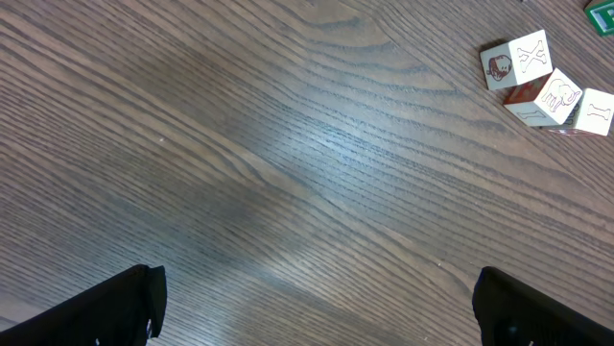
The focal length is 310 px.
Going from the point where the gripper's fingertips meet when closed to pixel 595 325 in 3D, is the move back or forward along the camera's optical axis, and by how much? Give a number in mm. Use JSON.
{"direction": "back", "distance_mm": 34}

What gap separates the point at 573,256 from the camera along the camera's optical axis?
0.280 metres

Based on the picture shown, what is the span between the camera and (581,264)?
0.283 metres

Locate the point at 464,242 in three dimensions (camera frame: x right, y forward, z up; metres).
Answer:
(0.130, 0.259, -0.058)

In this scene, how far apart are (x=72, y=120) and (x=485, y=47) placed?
30.0cm

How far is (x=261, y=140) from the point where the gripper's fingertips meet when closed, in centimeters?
14.0

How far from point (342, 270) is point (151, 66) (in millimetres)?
198

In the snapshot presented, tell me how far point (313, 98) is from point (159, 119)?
0.105 metres

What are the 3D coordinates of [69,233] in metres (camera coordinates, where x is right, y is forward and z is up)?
(-0.158, 0.204, -0.039)

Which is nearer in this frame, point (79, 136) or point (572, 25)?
point (79, 136)

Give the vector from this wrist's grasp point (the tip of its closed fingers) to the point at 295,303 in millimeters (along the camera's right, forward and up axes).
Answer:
(-9, 143, -65)

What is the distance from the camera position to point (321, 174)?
230 millimetres

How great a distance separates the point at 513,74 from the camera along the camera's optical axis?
0.713 ft

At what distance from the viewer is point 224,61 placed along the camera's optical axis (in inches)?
8.25

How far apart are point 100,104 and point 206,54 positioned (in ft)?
0.247

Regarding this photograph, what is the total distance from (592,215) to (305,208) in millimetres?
264

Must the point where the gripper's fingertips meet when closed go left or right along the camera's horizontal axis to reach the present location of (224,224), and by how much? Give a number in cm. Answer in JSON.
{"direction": "left", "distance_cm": 5.8}

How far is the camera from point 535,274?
10.84 inches

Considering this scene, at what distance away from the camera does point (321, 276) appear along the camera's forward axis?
239 mm

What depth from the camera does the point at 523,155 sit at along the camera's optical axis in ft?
0.850

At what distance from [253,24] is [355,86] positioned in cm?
8.3

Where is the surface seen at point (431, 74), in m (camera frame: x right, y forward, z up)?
(0.094, 0.237, 0.075)

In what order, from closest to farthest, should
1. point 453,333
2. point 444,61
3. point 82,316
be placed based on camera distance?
point 82,316, point 444,61, point 453,333

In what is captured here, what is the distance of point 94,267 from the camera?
209 millimetres

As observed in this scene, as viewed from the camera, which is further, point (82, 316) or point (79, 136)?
point (79, 136)

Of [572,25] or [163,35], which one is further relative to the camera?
[572,25]

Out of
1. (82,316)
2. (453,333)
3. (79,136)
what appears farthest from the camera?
(453,333)
